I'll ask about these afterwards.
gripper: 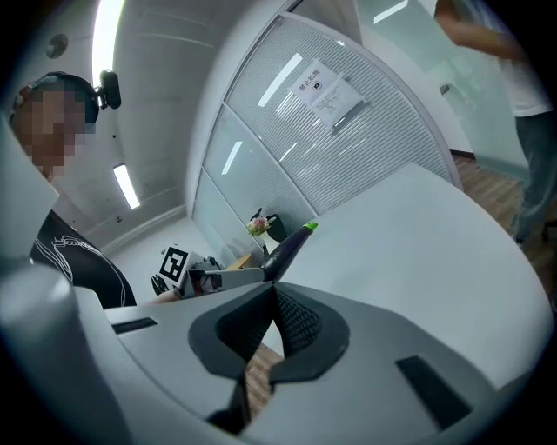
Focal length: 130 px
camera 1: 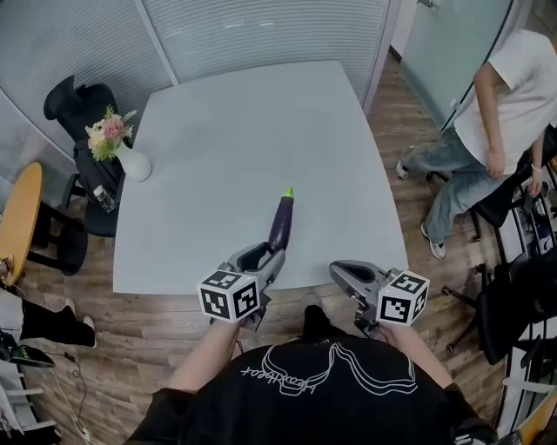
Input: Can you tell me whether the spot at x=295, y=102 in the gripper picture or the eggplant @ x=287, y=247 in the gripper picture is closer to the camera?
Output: the eggplant @ x=287, y=247 in the gripper picture
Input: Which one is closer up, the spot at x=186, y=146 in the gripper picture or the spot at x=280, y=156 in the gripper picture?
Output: the spot at x=280, y=156 in the gripper picture
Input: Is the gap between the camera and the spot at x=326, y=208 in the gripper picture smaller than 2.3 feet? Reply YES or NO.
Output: NO
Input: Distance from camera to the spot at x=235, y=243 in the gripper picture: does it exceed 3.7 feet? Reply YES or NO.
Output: YES
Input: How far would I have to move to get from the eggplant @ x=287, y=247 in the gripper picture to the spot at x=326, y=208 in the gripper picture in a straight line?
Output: 3.3 feet
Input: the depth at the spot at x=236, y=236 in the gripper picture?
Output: 7.6 feet
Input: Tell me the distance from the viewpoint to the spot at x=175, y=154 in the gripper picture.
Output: 7.8 feet
